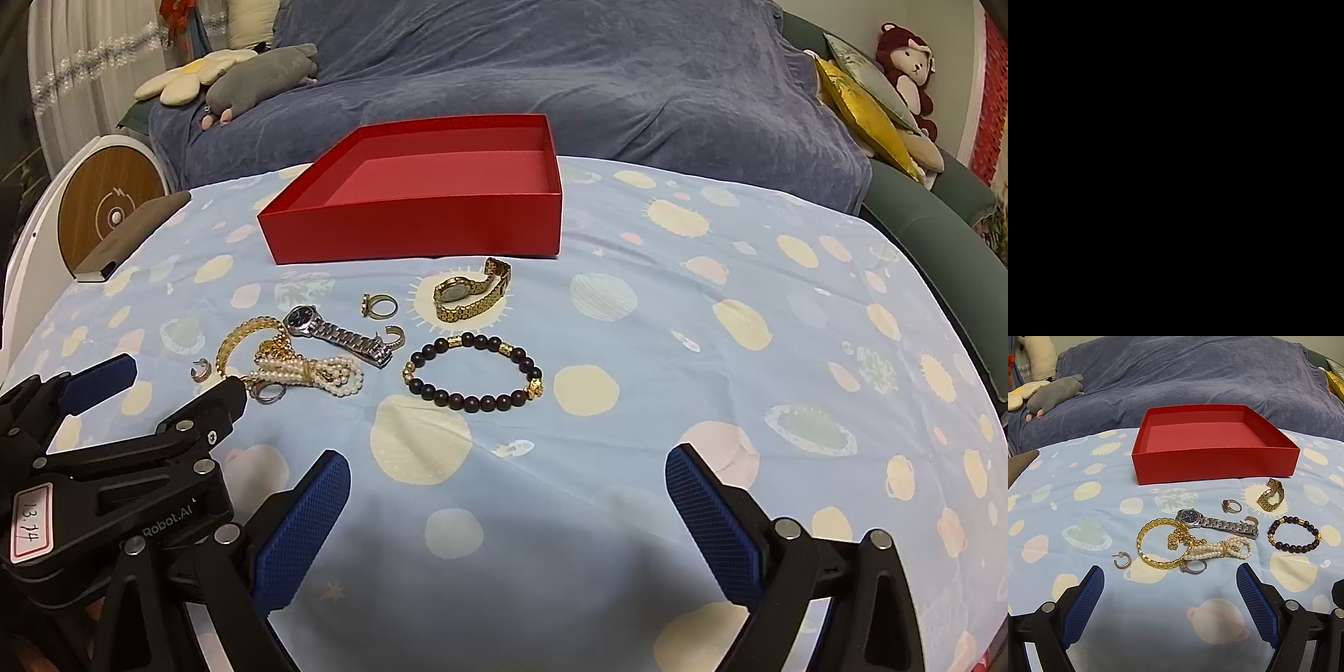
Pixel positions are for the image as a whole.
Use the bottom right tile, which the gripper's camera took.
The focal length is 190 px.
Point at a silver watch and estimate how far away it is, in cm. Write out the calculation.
Location: (1216, 522)
Opposite edges: (1176, 515), (1257, 529)
Size in the image = sqrt((1257 - 1176)**2 + (529 - 515)**2) = 82 px
Actual size ~ 9.1 cm
Depth = focal length * actual size / size in the image = 190 * 9.1 / 82 = 21.1 cm
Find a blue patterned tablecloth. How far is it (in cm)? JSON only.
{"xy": [1048, 544], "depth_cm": 19.9}
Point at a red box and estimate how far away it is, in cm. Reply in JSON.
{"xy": [1215, 463], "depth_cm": 23.8}
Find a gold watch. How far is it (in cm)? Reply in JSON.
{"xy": [1271, 495], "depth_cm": 22.6}
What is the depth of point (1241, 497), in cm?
22.9
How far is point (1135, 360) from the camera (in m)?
0.90
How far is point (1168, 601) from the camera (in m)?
0.15
